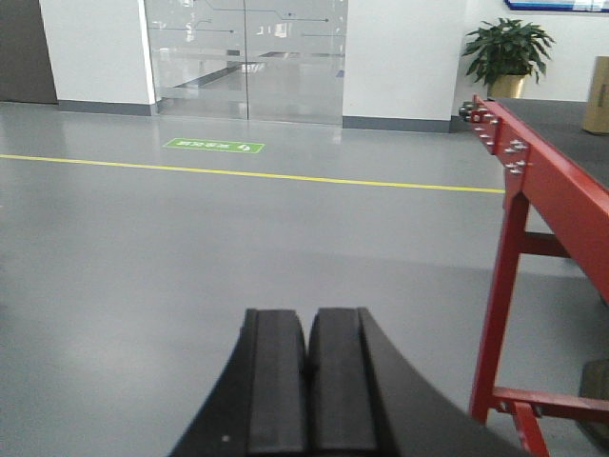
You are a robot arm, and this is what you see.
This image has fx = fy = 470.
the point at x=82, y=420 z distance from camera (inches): 48.5
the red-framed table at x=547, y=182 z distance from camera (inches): 31.1
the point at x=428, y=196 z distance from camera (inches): 107.2
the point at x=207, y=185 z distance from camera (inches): 110.5
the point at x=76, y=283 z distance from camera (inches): 71.3
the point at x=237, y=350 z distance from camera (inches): 5.0
